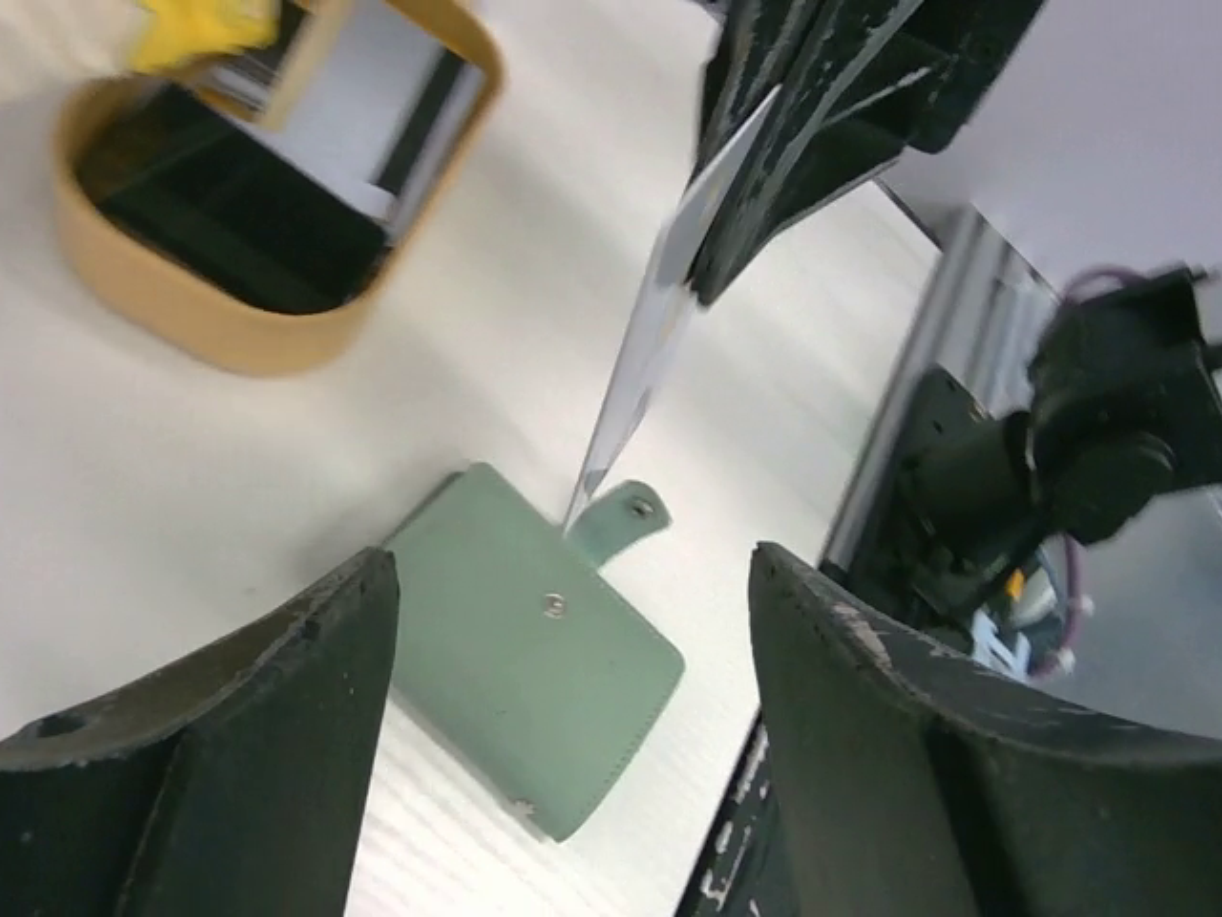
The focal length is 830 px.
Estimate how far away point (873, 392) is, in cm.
45.1
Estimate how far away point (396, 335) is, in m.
0.31
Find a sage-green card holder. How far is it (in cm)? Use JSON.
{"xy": [537, 673], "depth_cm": 26.4}
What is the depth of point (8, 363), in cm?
23.7
